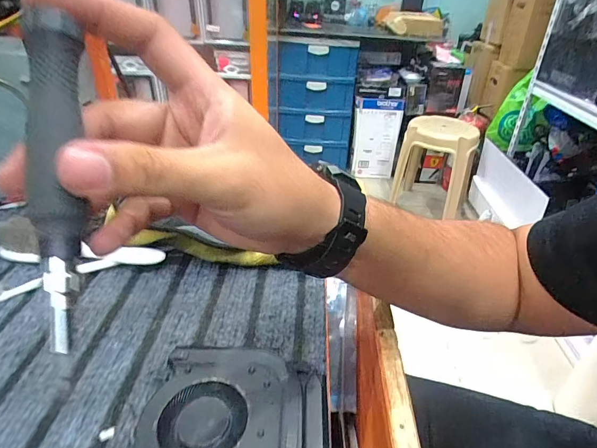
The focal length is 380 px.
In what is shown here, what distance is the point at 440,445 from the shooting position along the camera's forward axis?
1.419 ft

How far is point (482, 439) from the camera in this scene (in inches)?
16.64

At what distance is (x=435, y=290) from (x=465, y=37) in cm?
270.4

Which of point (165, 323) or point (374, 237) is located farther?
point (165, 323)

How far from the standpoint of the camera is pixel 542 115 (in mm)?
1593

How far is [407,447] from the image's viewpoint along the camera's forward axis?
22.6cm

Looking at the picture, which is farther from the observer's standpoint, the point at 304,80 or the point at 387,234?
the point at 304,80

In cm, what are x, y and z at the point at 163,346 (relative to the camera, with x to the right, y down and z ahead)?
(-9.5, 8.6, 27.9)

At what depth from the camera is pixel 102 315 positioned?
11.90 inches

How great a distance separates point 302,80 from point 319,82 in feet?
0.30

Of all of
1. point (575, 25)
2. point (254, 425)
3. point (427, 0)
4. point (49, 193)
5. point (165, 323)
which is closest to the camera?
point (49, 193)

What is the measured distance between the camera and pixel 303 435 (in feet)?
0.71

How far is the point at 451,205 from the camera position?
6.420 feet

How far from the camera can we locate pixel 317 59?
2.03 meters

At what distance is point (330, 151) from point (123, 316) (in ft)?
6.88

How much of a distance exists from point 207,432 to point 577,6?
1513mm

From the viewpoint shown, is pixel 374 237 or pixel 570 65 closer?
pixel 374 237

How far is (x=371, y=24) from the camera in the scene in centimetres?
223.1

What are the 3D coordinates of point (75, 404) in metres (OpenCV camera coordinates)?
(-0.133, 0.108, 0.241)

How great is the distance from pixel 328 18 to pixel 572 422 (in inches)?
87.89

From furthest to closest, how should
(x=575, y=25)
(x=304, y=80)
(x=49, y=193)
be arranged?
(x=304, y=80) → (x=575, y=25) → (x=49, y=193)

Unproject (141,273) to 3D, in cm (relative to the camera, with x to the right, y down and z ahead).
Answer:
(-13.5, 4.2, 34.2)

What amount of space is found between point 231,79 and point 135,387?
2.563ft
